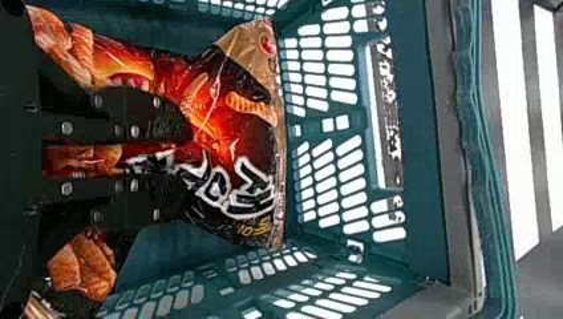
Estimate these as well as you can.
what is distance of point (521,271) to the camera
Report lengths in meters.
The camera is separated from point (521,271) by 2.32 metres.
Give me the depth of point (521,35). Report lengths in meters.
In this image, the depth of point (521,35) is roughly 2.51 metres.
Determine whether point (541,286) is located at a distance greater than 1.5 metres from the camera.
yep
